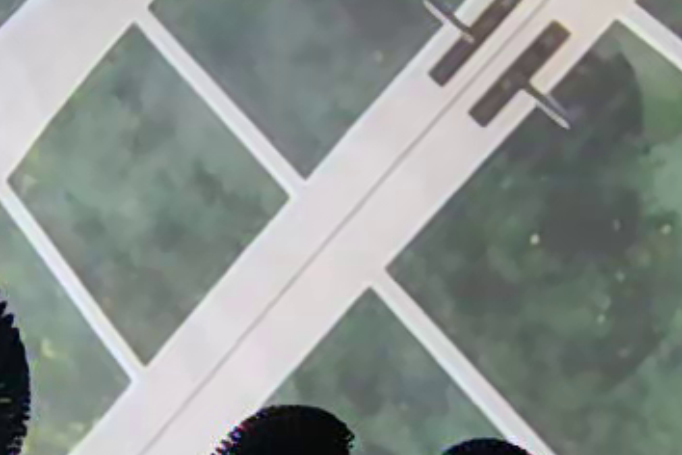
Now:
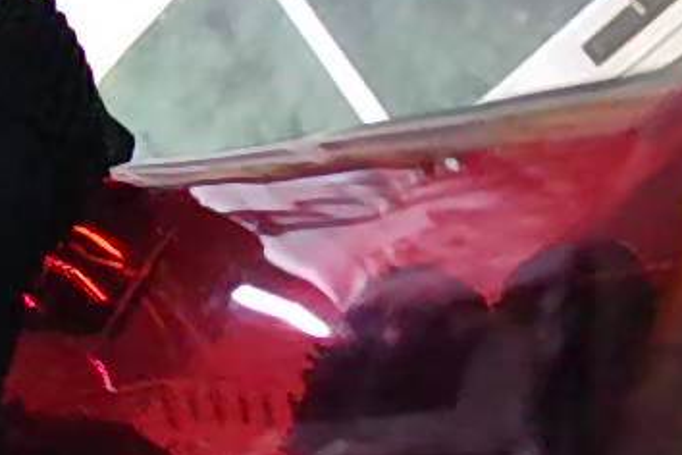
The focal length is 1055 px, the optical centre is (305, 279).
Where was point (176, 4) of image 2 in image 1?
[87, 83]
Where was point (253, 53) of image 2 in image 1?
[158, 114]
